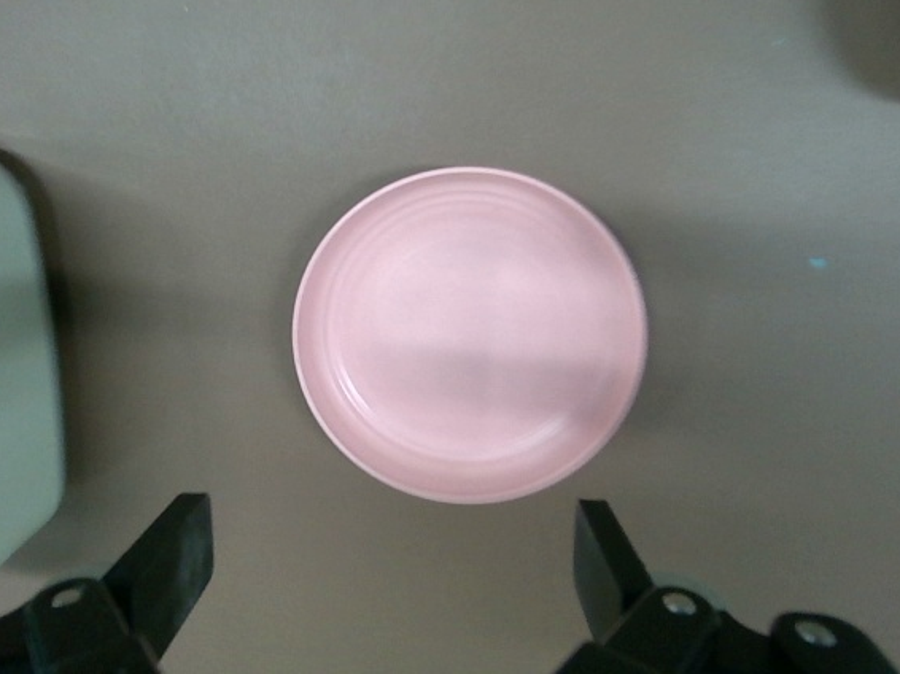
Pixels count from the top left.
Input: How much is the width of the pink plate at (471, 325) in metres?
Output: 0.203 metres
